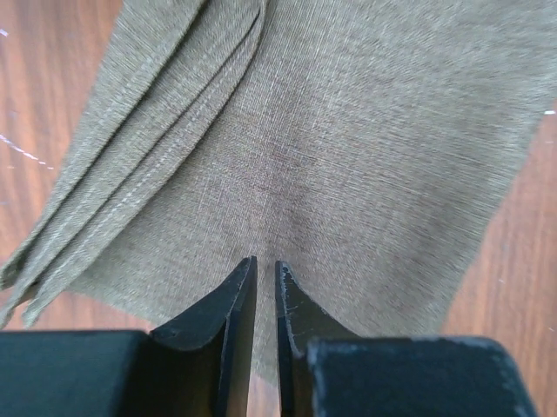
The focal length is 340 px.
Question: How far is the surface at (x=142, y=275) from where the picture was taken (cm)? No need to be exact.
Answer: About 18 centimetres.

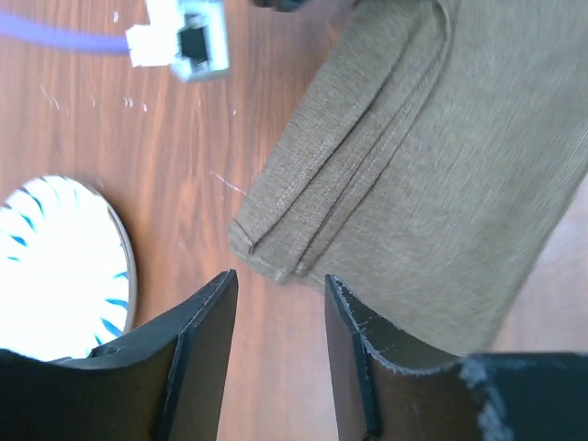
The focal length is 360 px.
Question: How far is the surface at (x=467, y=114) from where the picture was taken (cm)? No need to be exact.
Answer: About 22 centimetres.

